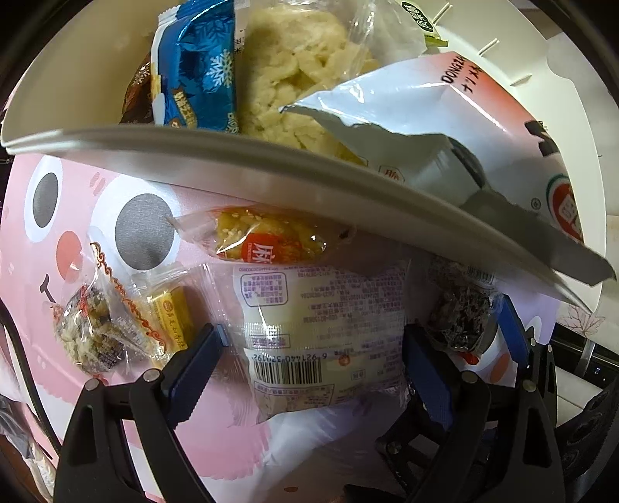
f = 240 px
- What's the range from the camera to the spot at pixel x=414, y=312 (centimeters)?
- 12.8 centimeters
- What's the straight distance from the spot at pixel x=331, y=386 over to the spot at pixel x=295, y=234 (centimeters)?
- 6.6 centimeters
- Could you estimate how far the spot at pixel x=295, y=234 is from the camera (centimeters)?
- 9.4 centimeters
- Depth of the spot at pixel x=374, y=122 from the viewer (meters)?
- 0.048 meters
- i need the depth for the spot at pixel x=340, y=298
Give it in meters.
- 0.096 meters
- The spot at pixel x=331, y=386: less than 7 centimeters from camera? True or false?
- false
